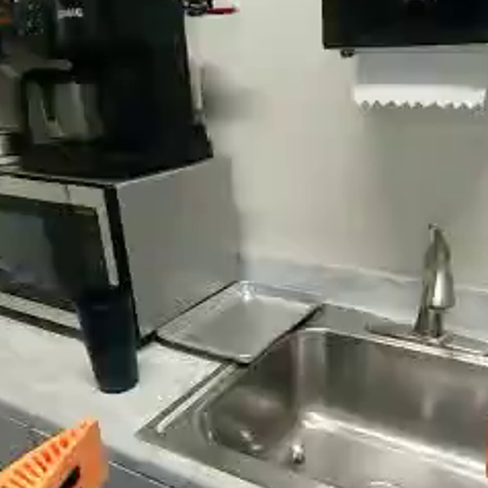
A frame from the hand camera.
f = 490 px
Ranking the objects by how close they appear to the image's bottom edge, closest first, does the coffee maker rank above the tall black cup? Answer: no
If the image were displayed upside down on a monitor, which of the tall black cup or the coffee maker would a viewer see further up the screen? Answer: the tall black cup
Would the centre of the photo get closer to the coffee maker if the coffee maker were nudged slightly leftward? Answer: no
